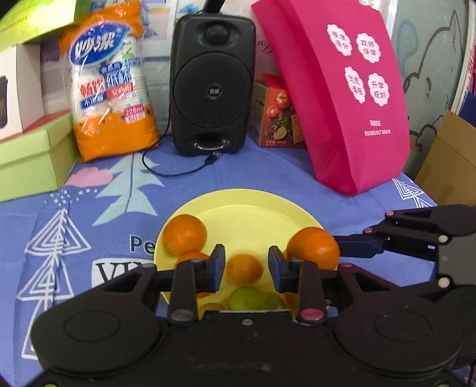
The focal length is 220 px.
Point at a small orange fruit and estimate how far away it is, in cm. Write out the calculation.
Position in the image: (243, 269)
Opposite edges: (227, 277), (259, 262)
Size in the image = √((259 − 227)² + (277 − 262)²) = 35 px
True size ≈ 3.1 cm
Depth = focal length × true size ÷ size in the image = 220 × 3.1 ÷ 35 = 19.5 cm
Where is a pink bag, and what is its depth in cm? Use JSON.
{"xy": [333, 50], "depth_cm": 29.3}
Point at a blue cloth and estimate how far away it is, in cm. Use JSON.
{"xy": [73, 238], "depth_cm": 19.3}
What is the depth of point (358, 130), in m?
0.311
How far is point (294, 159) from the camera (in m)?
0.376
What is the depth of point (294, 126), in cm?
38.6
